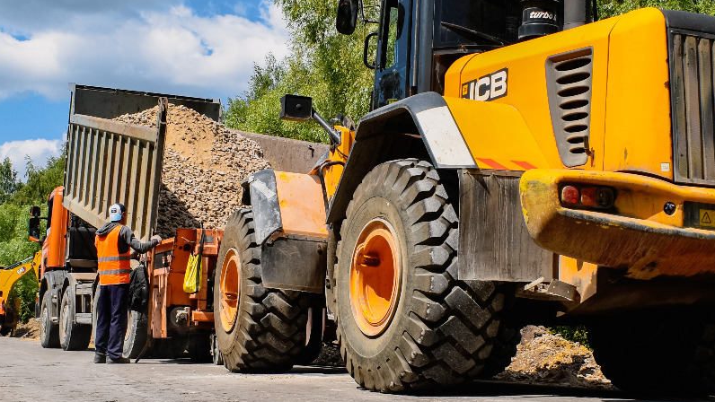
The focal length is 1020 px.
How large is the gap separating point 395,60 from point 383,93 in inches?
12.5

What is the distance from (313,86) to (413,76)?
15772mm

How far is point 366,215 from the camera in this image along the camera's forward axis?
6528 mm

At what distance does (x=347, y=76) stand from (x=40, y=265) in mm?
7899

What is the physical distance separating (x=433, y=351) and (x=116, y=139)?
26.3ft

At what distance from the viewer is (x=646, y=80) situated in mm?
5479

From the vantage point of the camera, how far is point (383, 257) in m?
6.53

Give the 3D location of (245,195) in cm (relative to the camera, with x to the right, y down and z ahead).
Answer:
(-98, -5, 897)

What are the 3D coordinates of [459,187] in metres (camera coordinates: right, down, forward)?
(0.57, -0.08, 5.73)

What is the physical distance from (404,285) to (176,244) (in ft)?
16.1

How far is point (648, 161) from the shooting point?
544cm

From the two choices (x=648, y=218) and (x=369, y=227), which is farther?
(x=369, y=227)

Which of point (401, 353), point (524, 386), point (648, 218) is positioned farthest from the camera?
point (524, 386)

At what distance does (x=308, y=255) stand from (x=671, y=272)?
125 inches

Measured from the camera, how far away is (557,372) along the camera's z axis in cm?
991

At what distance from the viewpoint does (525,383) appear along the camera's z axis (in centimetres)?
853

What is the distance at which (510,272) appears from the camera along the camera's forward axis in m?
5.58

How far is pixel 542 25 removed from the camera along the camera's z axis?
6620mm

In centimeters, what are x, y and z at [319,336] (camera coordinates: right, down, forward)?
(-31, 111, 846)

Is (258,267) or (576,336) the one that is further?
(576,336)

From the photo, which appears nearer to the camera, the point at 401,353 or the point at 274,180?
the point at 401,353

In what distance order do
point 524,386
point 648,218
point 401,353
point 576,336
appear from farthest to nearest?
point 576,336 > point 524,386 > point 401,353 > point 648,218

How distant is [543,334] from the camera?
1240 cm
